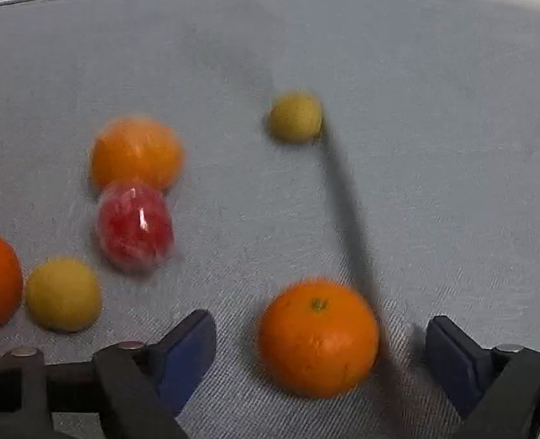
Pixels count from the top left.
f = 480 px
Point column 223, row 408 appears at a camera distance of 5.8 inches.
Measured from the camera, the closer of point column 117, row 283 and point column 322, row 194 is point column 117, row 283.
distance from point column 501, row 17 to point column 92, row 402 is roughly 17.7 inches
Relative to the camera, point column 501, row 17 sits at a depth of 15.3 inches.
The distance between the lens and point column 129, row 266 is 6.8 inches.
Of point column 458, row 101 and point column 92, row 402, the lower depth value goes to point column 92, row 402.
The actual distance between point column 223, row 408 and point column 129, row 266 is close to 2.4 inches.
